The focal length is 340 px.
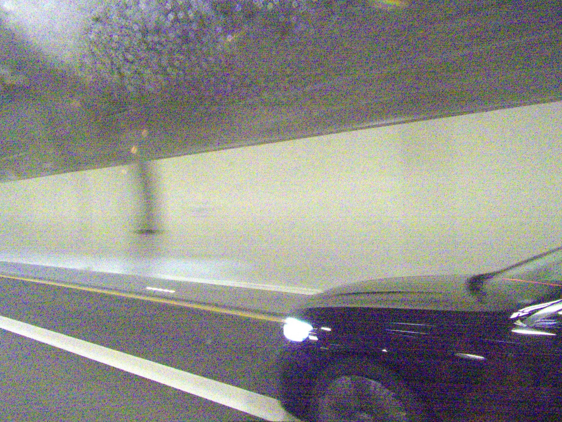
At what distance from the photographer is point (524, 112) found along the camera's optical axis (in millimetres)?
5223

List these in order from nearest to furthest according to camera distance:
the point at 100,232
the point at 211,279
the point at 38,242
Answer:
the point at 211,279, the point at 100,232, the point at 38,242

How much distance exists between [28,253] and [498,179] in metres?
14.4

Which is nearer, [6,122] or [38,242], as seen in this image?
[6,122]

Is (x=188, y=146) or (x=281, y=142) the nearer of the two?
(x=281, y=142)

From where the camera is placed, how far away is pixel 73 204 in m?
11.1

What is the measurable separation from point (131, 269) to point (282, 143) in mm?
5471

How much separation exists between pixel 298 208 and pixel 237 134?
2.03 m

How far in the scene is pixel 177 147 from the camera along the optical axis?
27.4 ft

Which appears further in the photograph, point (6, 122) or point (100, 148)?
point (6, 122)

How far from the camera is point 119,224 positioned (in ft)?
32.6

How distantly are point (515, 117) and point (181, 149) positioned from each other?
260 inches

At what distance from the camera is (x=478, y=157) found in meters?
5.62

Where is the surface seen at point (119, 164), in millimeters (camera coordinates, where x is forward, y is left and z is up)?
(9592, 4620, 1283)

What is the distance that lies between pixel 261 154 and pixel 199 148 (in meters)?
1.67

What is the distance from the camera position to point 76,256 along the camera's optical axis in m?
10.6

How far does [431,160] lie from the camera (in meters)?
5.93

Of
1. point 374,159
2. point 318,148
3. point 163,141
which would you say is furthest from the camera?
point 163,141

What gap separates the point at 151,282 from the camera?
808 cm

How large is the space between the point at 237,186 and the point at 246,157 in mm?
685

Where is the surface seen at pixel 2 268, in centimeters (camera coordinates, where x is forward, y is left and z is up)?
(1030, 875, -174)

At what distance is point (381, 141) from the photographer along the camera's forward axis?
621 cm

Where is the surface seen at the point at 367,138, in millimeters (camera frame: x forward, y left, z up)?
(6270, -1534, 1247)
